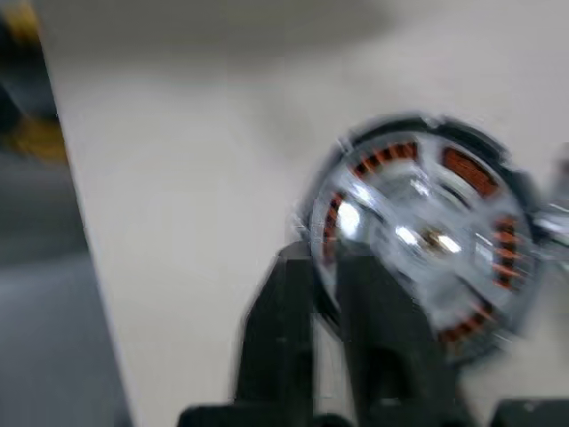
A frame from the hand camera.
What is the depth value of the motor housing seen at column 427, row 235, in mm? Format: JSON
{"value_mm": 106}
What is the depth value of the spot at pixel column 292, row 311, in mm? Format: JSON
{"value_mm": 70}
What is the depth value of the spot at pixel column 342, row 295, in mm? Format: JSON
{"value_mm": 86}
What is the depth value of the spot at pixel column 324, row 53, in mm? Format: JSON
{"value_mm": 182}
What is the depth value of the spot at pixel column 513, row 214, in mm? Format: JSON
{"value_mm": 105}
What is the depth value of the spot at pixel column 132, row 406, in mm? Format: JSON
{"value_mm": 139}
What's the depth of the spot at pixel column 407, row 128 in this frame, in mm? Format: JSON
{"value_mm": 111}
